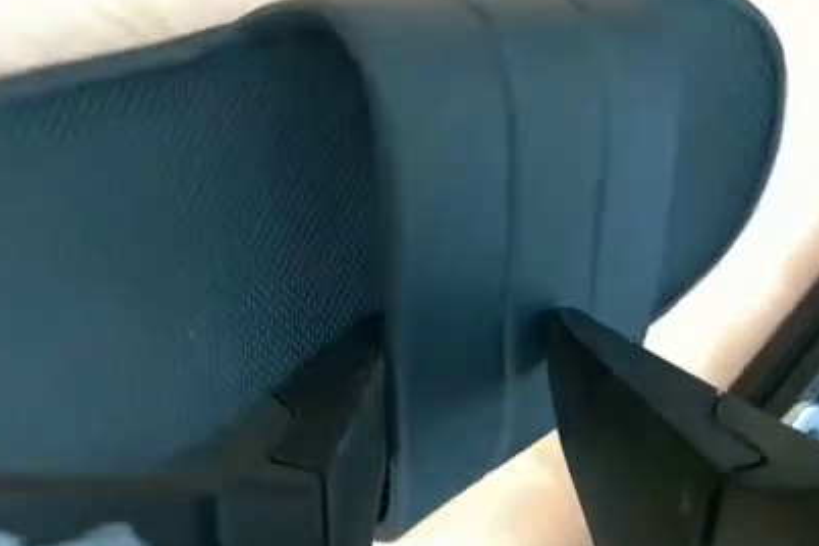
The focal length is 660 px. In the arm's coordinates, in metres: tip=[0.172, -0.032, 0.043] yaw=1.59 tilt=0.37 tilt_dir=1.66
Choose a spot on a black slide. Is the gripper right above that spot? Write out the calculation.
Black slide: at (72, 243)
Going straight down, the gripper lands at: (465, 331)
Error right in the image ≈ -0.062 m
Error up in the image ≈ 0.008 m
Image right, in the arm's axes = (cos(yaw), sin(yaw)) = (cos(1.59), sin(1.59)) = (-0.019, 1.000)
Image up, in the arm's axes = (-sin(yaw), cos(yaw)) = (-1.000, -0.019)
Move = error right × image right + error up × image up = -0.062 × (-0.019, 1.000) + 0.008 × (-1.000, -0.019) = (-0.007, -0.062) m
New position = tip + move = (0.172, -0.032) + (-0.007, -0.062) = (0.165, -0.094) m
Length of the move = √((-0.007)² + (-0.062)²) = 0.062 m
Lined up (within 0.02 m)? 0.062 ≥ 0.02, so no
